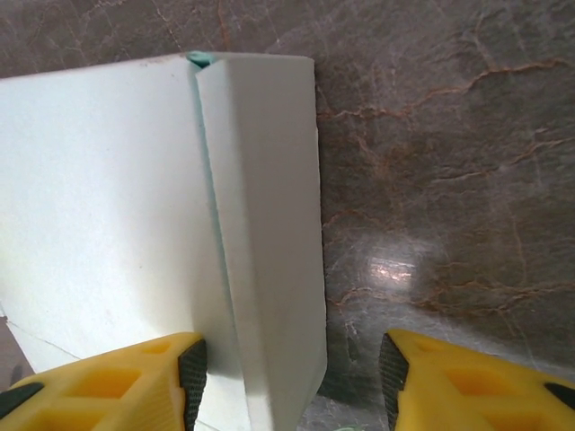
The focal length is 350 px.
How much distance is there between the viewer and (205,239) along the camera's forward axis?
7.6 cm

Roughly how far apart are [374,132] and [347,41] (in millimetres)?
23

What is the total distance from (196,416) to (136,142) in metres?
0.067

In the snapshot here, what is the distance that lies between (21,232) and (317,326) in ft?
0.354

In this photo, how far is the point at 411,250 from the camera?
9.6 centimetres

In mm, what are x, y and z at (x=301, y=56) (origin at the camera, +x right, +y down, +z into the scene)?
(3, -41, 92)

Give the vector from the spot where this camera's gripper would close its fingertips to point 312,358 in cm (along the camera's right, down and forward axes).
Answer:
(0.6, 1.1, 1.6)

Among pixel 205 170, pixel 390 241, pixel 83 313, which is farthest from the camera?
pixel 83 313

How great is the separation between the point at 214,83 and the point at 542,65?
6.4 cm

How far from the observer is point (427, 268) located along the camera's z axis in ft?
0.315

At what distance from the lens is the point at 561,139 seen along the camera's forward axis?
0.072m

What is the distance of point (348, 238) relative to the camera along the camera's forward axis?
0.344 feet

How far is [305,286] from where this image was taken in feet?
0.326

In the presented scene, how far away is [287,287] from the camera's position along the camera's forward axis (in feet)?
0.292

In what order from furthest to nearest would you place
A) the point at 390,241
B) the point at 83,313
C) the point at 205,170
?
the point at 83,313, the point at 390,241, the point at 205,170

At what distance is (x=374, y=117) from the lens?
8.9cm

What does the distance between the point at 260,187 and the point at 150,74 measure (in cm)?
3.0

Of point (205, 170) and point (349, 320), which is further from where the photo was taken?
point (349, 320)

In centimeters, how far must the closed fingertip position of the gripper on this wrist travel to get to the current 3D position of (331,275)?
2.8

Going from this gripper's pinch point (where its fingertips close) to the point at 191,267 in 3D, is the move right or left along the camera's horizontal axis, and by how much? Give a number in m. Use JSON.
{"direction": "left", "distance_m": 0.023}

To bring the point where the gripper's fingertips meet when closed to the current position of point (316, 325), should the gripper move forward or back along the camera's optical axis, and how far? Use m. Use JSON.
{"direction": "forward", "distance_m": 0.017}

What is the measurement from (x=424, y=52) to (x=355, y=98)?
0.019 metres

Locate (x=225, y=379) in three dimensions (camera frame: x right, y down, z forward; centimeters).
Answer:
(-1.7, 4.4, 9.2)

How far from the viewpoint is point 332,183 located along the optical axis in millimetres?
101

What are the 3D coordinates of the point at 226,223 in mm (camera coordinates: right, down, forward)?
(-13, 2, 72)

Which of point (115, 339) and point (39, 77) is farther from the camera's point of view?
point (115, 339)
